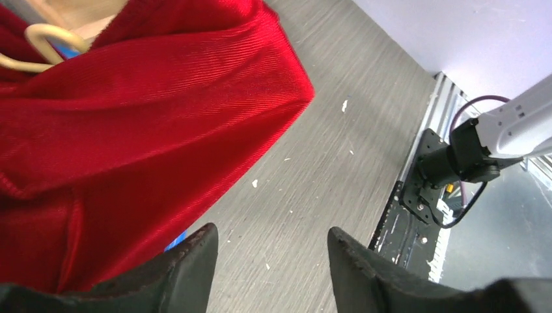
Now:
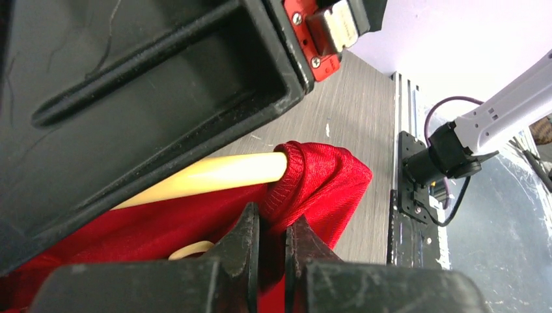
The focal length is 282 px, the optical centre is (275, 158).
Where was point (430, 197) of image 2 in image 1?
[440, 200]
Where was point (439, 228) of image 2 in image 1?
[441, 232]
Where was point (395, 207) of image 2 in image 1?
[396, 198]
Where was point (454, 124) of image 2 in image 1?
[476, 120]
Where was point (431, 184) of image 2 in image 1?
[447, 190]
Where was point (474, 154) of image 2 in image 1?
[492, 155]
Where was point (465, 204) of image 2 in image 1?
[481, 220]
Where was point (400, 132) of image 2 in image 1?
[426, 129]
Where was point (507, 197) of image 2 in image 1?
[538, 231]
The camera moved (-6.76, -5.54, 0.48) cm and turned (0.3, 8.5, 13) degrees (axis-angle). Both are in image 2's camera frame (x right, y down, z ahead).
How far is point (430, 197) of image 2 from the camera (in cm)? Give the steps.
Match in image 1: (440, 200)
Lens distortion: small
Without the rotation = (440, 200) rotated by (-0.3, -8.5, -13) degrees = (393, 167)
Parallax in x = 393 − 430 = -37 px
Pixels from centre = 393 − 275 = 118 px
Depth = (focal length × move right − pixels from centre × move ahead) / parallax = (282 × (-6.76) − 118 × 0.48) / (-37) = (-1906.32 − 56.64) / (-37) = -1962.96 / (-37) = 53.1 cm
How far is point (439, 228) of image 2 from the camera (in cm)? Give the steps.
Match in image 1: (441, 232)
Lens distortion: small
Without the rotation = (441, 232) rotated by (-0.3, -8.5, -13) degrees = (401, 196)
Parallax in x = 401 − 439 = -38 px
Pixels from centre = 401 − 275 = 126 px
Depth = (focal length × move right − pixels from centre × move ahead) / parallax = (282 × (-6.76) − 126 × 0.48) / (-38) = (-1906.32 − 60.48) / (-38) = -1966.8 / (-38) = 51.8 cm
